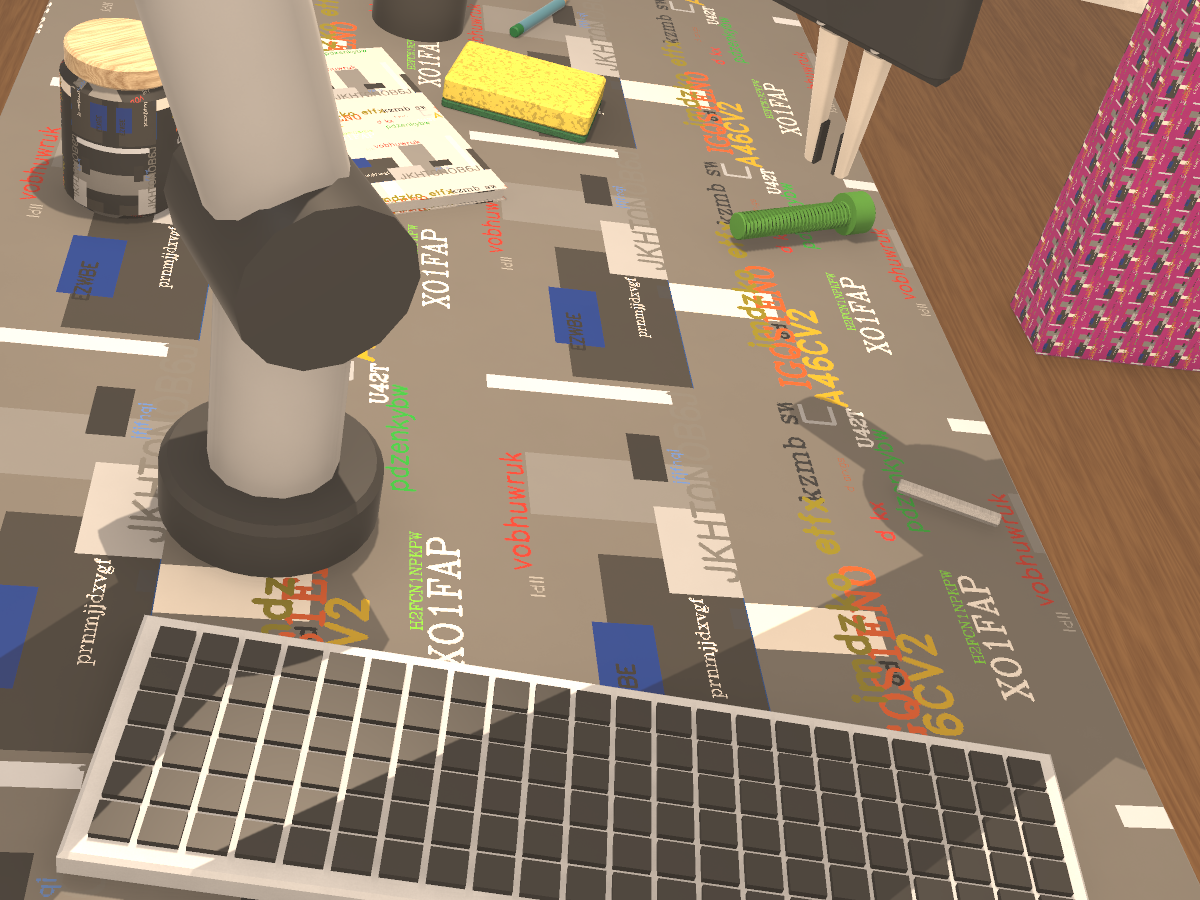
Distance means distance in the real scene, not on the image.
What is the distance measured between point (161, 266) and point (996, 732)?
0.551 metres

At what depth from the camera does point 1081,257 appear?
2105 millimetres

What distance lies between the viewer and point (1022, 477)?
1.973 metres

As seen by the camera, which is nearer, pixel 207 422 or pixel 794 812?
pixel 794 812

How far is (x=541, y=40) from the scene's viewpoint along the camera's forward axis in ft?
4.077

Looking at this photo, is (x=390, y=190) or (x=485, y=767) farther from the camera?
(x=390, y=190)

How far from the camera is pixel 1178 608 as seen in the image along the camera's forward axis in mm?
1829

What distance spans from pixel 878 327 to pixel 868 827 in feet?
1.429

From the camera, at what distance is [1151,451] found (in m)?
2.081

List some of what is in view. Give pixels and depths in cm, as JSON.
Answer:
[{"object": "bolt", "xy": [808, 218], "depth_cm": 105.7}]

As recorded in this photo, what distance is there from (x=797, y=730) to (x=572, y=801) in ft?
0.393

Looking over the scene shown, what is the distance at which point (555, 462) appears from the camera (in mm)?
829

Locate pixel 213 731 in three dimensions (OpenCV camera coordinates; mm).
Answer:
(-164, 120, 628)

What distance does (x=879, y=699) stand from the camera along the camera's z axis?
2.425 feet

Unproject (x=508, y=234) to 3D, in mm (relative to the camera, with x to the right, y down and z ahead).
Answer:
(-62, -146, 1001)

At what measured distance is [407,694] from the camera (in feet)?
2.178

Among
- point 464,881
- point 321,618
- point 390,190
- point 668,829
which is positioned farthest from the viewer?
point 390,190

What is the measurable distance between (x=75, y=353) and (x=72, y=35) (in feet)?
0.662
